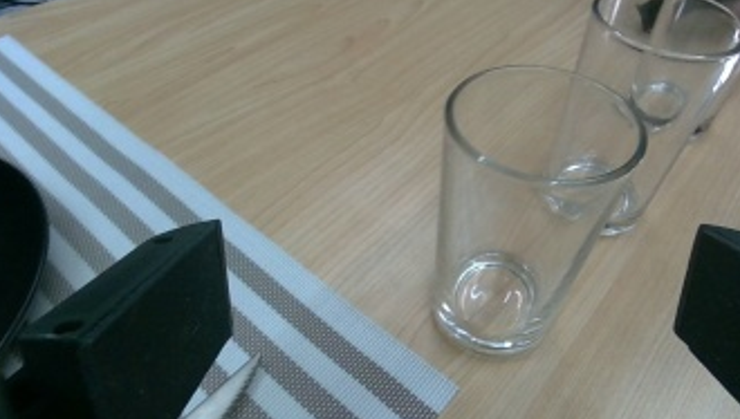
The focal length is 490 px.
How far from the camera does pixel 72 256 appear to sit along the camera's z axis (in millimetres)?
264

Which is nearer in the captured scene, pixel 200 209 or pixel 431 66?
pixel 200 209

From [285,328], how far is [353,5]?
32.9 cm

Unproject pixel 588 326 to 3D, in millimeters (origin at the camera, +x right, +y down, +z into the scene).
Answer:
(104, 55, 221)

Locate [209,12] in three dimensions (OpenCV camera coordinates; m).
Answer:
(-0.141, -0.174, 0.448)

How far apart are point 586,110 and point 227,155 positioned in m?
0.219

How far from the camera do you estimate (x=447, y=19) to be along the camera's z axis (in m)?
0.429

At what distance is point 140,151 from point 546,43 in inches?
12.47

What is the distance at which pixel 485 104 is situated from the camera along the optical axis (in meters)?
0.180

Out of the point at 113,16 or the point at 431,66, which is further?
the point at 113,16

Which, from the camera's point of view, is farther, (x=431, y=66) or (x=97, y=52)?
(x=97, y=52)

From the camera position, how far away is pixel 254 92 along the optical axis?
36.0 centimetres

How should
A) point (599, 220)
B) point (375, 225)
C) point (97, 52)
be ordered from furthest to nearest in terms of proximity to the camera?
point (97, 52), point (375, 225), point (599, 220)

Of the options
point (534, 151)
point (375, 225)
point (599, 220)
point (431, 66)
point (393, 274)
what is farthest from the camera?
point (431, 66)

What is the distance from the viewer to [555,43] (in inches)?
15.61

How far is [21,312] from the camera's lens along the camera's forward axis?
21.2 centimetres

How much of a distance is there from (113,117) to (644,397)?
1.172 feet

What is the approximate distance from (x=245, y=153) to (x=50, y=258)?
4.66 inches

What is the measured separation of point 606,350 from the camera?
0.698 ft

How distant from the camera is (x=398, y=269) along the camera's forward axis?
0.248m

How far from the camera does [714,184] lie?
0.280 metres

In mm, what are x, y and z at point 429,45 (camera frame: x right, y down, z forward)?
(49, -133, 399)

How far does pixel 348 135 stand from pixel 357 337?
0.482 ft
